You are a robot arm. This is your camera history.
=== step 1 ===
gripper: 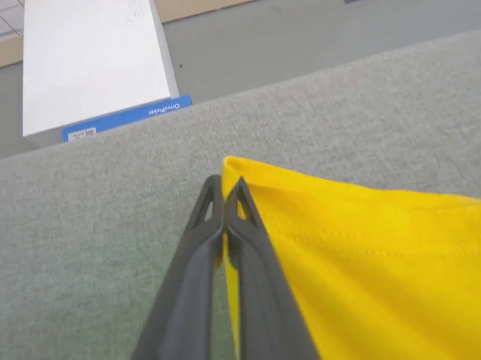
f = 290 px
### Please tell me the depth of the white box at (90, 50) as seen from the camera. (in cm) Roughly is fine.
41 cm.

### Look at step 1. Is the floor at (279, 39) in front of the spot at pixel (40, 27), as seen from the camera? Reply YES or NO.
NO.

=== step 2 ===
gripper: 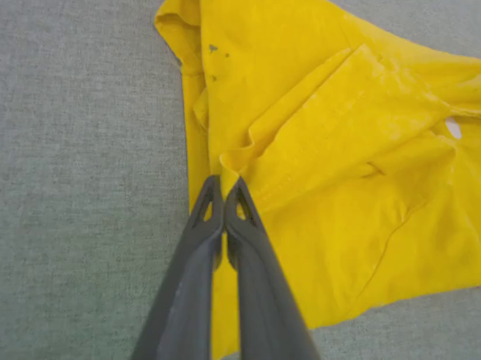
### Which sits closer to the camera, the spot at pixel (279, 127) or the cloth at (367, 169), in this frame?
The spot at pixel (279, 127).

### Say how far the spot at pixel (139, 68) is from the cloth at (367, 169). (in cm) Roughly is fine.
13 cm.

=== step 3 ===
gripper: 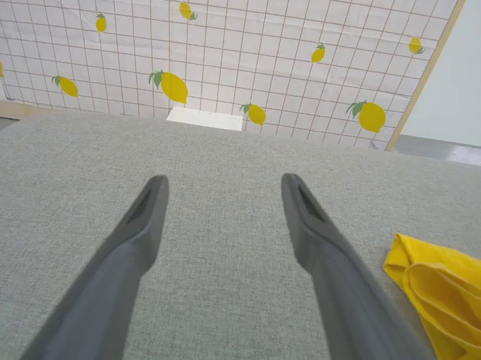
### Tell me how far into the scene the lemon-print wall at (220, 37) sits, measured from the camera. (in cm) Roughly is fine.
74 cm.

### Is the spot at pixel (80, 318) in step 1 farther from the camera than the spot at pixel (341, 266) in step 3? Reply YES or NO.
YES.

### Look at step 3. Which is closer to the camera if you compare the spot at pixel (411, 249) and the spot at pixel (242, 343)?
The spot at pixel (242, 343).

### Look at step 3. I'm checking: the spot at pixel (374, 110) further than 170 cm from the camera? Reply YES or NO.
NO.

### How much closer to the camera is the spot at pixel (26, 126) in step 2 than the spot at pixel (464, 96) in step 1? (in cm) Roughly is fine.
3 cm.

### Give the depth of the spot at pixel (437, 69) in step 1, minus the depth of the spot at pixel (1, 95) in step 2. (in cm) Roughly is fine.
4 cm.

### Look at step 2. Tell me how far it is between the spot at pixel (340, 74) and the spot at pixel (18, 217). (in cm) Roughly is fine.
16 cm.

